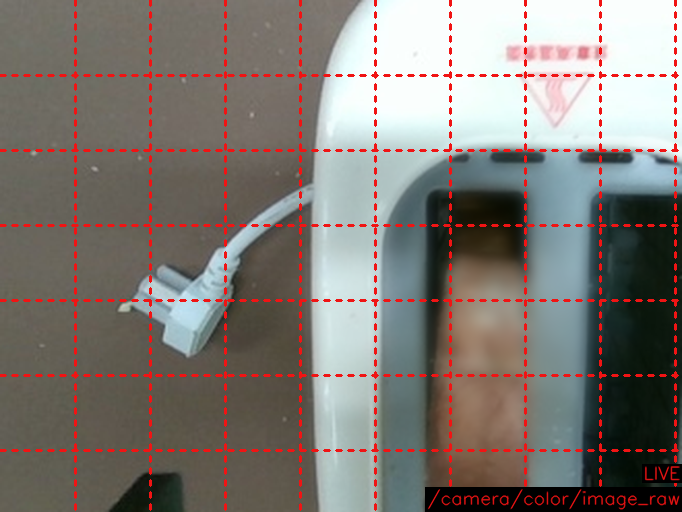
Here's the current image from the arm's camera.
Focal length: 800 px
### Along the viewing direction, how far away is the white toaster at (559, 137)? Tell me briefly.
Roughly 0.188 meters.

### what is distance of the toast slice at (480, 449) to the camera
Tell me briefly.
Around 0.143 meters.

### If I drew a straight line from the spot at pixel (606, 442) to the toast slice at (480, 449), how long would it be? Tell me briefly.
Roughly 0.097 meters in a straight line.

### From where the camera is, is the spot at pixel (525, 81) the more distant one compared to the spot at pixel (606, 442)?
nope

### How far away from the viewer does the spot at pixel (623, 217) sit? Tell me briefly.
The camera is 0.217 meters from the spot at pixel (623, 217).

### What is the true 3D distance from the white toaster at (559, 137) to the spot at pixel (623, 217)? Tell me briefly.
Around 0.044 meters.

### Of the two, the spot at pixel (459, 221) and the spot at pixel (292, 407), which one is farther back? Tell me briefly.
It would be the spot at pixel (292, 407).

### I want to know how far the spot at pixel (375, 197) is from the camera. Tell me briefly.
I'd say 0.199 meters.

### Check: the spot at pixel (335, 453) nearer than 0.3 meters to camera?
yep

